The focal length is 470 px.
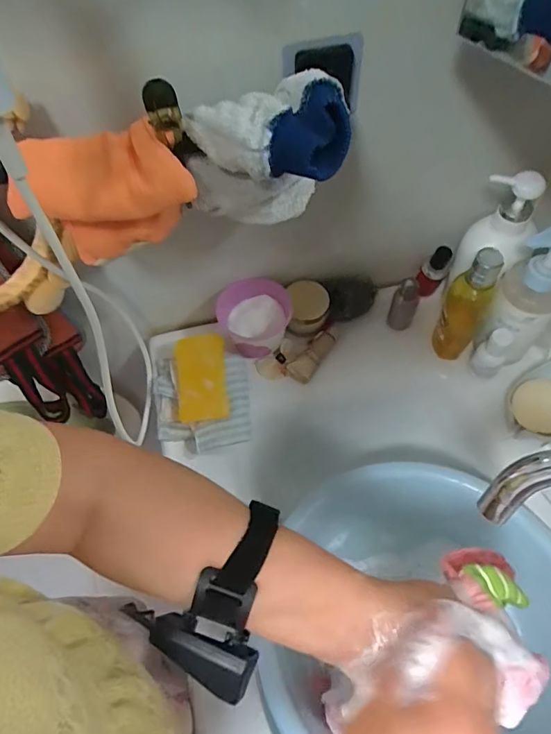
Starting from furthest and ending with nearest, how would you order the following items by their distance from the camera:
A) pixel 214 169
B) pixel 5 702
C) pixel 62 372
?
pixel 62 372
pixel 214 169
pixel 5 702

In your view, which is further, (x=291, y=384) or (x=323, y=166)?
(x=291, y=384)

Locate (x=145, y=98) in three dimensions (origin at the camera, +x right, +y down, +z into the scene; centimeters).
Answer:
(-8.7, -17.9, 31.2)

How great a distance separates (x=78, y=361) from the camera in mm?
600

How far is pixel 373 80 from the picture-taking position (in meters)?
0.400

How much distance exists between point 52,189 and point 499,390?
0.516 meters

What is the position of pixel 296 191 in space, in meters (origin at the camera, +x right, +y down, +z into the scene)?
(0.018, -0.147, 0.392)

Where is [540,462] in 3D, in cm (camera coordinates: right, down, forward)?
(17.5, 6.3, 30.9)

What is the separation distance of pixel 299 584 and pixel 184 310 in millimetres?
391

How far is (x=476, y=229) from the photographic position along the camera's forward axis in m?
0.524

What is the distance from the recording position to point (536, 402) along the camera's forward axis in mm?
512

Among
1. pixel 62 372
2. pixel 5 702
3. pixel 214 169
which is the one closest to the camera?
pixel 5 702

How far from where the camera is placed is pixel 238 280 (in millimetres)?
577

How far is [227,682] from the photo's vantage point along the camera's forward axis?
295 mm

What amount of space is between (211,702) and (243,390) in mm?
305

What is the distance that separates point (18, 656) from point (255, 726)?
30.0 centimetres

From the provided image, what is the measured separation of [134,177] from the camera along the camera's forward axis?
0.332m

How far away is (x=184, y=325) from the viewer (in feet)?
2.010

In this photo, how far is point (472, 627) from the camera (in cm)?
28.6

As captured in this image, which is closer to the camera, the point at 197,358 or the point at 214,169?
the point at 214,169

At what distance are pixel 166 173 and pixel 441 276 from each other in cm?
37.6

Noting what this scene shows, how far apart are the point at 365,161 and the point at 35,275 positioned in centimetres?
34.7

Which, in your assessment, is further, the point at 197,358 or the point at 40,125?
the point at 197,358
